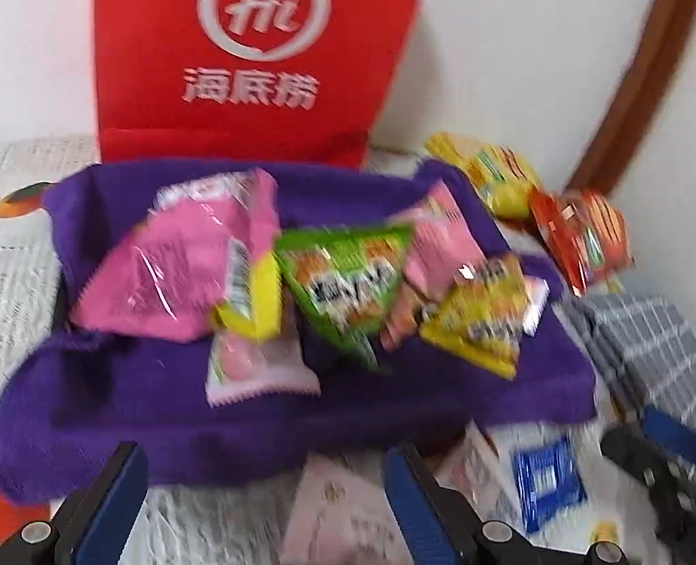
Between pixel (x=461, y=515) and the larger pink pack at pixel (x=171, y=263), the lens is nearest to pixel (x=461, y=515).
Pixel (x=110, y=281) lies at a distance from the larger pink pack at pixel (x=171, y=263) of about 4.2 cm.
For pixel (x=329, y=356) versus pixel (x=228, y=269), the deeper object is pixel (x=329, y=356).
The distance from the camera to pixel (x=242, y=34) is 24.2 cm.
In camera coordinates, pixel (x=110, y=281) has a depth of 19.7 cm.
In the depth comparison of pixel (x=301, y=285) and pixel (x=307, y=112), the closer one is pixel (x=301, y=285).
